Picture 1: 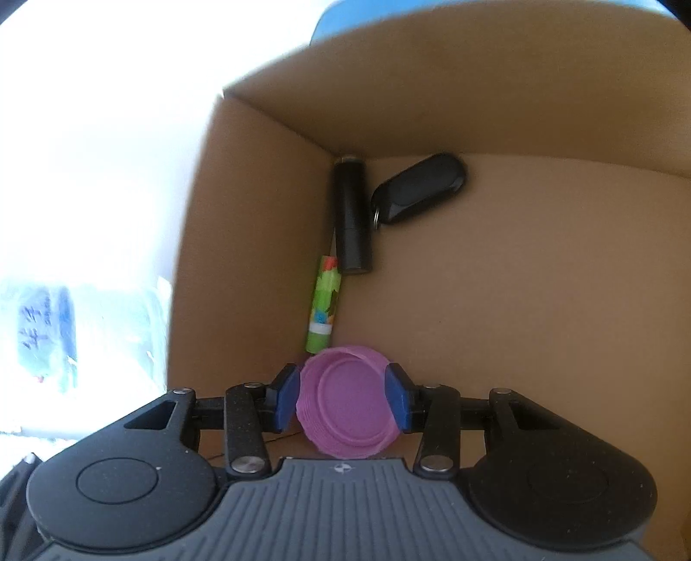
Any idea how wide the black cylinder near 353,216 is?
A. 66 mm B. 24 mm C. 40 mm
B
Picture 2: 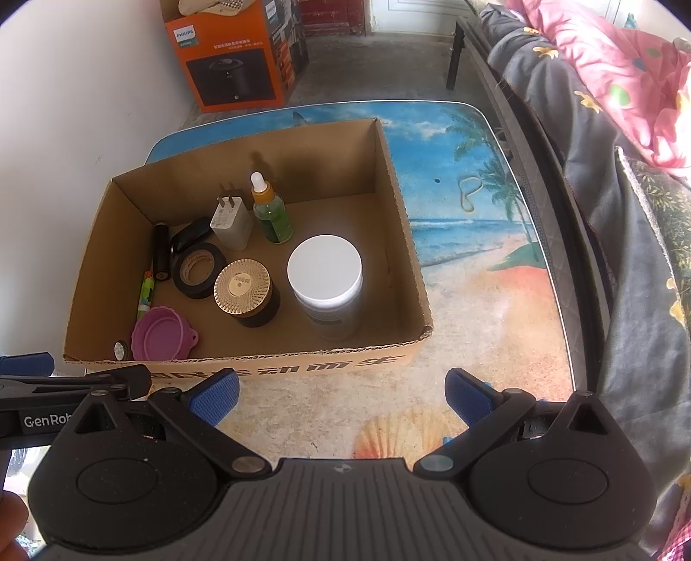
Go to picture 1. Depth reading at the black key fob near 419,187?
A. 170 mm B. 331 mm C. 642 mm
A
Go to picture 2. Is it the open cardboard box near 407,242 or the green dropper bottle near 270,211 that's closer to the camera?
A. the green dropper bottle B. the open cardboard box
B
